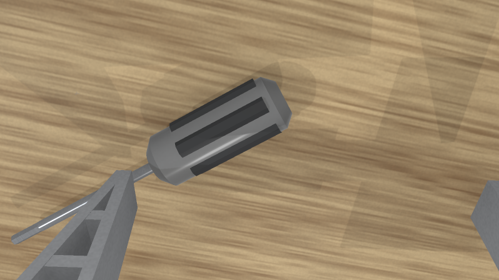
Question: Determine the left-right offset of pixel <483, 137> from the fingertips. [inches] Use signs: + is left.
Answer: -2.2

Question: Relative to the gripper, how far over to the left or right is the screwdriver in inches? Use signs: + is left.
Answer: 1.1

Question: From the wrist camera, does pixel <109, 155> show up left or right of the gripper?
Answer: left

